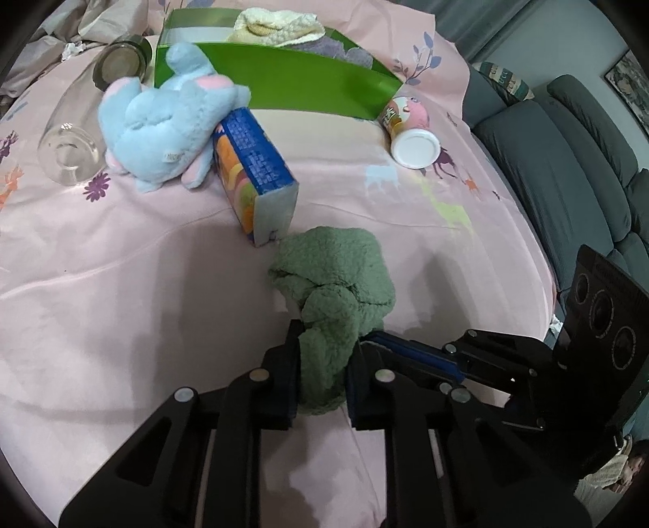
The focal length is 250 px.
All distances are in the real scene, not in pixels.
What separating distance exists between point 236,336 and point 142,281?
60 mm

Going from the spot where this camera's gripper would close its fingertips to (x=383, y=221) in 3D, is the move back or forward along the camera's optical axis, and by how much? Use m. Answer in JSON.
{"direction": "forward", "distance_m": 0.072}

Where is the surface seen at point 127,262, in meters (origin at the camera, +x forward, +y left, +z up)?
(0.105, 0.109, 0.002)

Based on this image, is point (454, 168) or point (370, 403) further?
point (454, 168)

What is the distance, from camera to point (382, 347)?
11.4cm

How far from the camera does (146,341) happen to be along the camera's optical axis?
0.095m

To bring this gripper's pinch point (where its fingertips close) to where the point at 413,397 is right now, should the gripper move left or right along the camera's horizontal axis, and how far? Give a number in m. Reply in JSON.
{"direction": "right", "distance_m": 0.028}

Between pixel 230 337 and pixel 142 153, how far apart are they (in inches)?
4.44

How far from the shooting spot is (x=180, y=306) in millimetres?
111

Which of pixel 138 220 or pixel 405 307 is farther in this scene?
pixel 405 307

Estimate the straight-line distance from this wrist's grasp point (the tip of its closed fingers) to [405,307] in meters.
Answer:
0.071

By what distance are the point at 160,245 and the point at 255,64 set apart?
0.166m

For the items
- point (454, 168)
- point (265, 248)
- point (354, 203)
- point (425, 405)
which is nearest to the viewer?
point (425, 405)

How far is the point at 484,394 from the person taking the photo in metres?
0.169

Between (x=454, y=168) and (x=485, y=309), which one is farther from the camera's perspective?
(x=454, y=168)

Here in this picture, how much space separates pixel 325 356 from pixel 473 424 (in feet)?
0.204

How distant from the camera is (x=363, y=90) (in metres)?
0.230

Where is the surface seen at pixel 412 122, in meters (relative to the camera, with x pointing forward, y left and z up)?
(0.235, -0.098, 0.162)

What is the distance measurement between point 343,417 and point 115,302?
0.137 meters

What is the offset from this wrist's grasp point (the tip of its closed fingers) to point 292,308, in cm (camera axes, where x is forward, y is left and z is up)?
(0.3, 1.8, 1.1)

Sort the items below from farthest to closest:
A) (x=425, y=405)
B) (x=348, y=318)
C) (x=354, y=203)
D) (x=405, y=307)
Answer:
(x=354, y=203), (x=405, y=307), (x=348, y=318), (x=425, y=405)

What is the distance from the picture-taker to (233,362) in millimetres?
110

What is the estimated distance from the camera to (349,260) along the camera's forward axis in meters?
0.113

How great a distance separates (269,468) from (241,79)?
0.275 metres

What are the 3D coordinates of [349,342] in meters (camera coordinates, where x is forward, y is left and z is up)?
(0.099, -0.010, -0.032)

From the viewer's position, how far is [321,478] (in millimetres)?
96

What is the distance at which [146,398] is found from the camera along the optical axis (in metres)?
0.082
